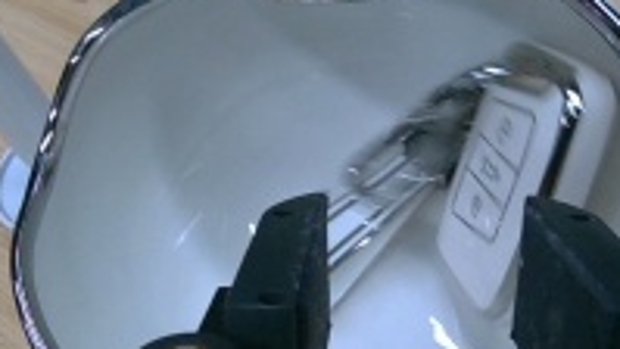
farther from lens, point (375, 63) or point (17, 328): point (17, 328)
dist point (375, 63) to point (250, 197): 50 mm
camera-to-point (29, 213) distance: 146 mm
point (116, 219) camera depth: 171 mm
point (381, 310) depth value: 185 mm
